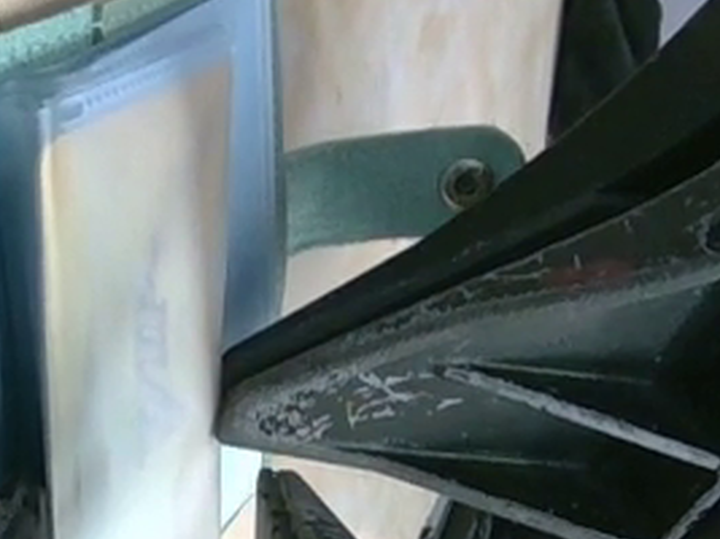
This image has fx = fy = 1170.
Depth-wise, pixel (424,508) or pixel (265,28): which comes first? Pixel (265,28) is the nearer one.
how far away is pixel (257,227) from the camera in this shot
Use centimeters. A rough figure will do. I'd estimate 19 cm.
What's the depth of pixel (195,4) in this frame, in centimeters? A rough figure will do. Roughly 17 cm from the viewpoint.
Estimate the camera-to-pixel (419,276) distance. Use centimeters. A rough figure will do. Looks like 18 cm.
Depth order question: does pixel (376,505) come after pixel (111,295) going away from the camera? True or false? True
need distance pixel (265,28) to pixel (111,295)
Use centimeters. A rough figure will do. roughly 6 cm
